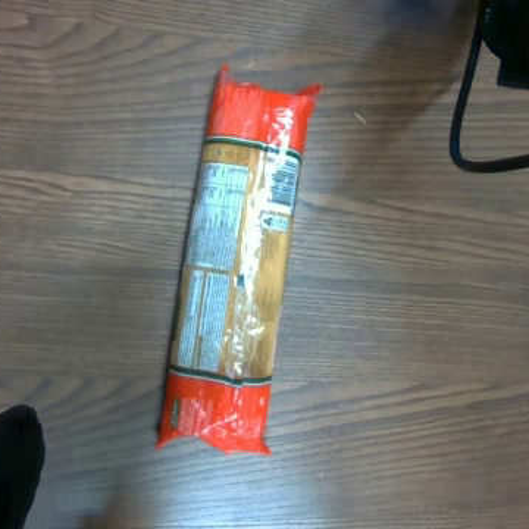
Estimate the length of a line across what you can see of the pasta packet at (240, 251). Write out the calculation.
Real span ≈ 27.7 cm
Opposite edges: (213, 446), (263, 88)
Apparent span = √((263 − 213)² + (446 − 88)²) = 361 px
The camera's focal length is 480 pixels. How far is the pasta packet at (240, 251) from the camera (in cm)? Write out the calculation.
Depth = focal length × real span ÷ apparent span = 480 × 27.7 ÷ 361 = 36.8 cm
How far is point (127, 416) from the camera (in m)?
0.39
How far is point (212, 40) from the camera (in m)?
0.39
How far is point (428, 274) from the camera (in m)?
0.43
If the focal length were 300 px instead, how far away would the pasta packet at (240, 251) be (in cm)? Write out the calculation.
Depth = focal length × real span ÷ apparent span = 300 × 27.7 ÷ 361 = 23.0 cm
